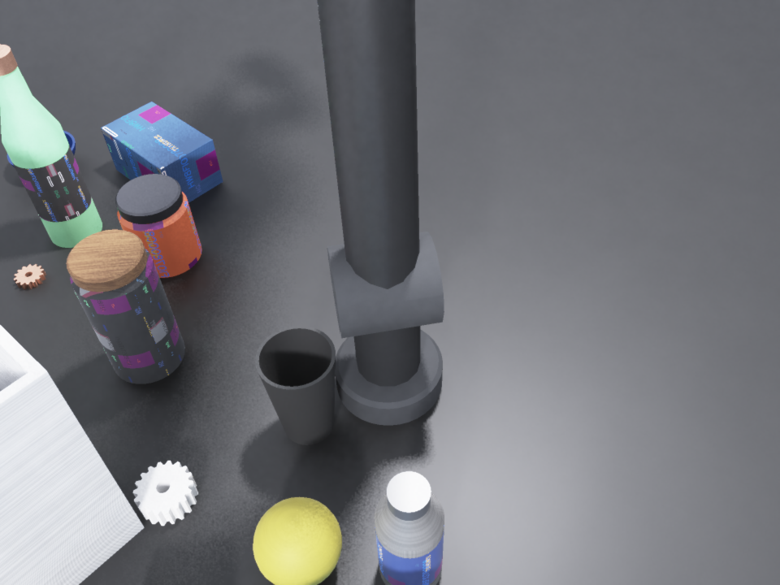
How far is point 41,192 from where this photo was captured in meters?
0.799

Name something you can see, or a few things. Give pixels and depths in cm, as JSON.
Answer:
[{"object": "gear", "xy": [166, 492], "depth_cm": 62.3}]

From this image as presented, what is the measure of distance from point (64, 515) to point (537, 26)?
98.2cm

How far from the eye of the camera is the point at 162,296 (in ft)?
2.219

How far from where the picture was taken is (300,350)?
652 millimetres

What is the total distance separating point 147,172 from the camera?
88.3cm

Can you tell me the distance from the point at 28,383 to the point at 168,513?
0.673ft

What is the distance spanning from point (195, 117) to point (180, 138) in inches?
6.19

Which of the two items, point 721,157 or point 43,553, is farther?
point 721,157

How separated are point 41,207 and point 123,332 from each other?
9.85 inches

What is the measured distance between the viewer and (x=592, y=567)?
589mm

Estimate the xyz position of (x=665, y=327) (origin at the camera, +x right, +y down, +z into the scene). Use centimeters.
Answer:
(27.9, 3.5, 75.2)

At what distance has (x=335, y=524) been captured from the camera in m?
0.569

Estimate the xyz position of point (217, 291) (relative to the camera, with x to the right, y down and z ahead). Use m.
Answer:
(-0.188, -0.001, 0.806)

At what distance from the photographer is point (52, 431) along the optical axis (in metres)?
0.490

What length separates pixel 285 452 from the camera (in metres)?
0.668

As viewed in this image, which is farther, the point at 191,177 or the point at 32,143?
the point at 191,177

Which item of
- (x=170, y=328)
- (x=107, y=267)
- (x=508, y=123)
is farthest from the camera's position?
(x=508, y=123)
